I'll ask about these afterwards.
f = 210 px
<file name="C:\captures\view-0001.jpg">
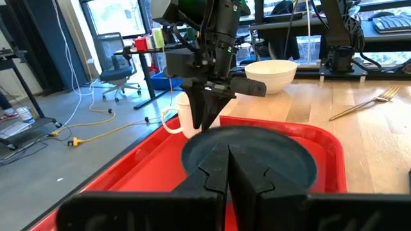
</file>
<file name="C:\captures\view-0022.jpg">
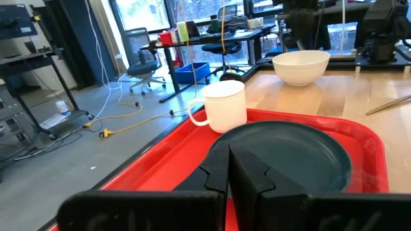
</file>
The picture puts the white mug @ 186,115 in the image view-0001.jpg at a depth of 0.40 m.
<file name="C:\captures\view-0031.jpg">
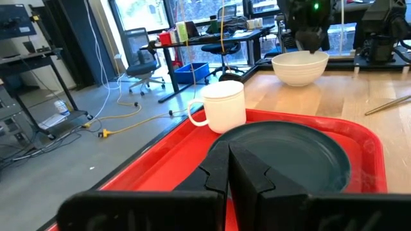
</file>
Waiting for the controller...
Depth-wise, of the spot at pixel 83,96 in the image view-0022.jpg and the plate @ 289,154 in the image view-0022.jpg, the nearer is the plate @ 289,154 in the image view-0022.jpg.
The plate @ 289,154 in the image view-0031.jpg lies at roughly 0.33 m from the camera.
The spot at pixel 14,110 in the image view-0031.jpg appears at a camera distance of 2.47 m.
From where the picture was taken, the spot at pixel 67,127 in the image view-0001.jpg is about 2.80 m away.
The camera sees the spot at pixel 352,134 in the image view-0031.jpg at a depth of 0.36 m.
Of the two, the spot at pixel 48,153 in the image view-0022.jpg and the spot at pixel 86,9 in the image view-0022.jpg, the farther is the spot at pixel 86,9 in the image view-0022.jpg.
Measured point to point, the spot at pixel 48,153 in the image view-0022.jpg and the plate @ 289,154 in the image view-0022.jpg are 2.84 m apart.
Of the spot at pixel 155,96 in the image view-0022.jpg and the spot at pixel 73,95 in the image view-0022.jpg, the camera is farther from the spot at pixel 73,95 in the image view-0022.jpg.
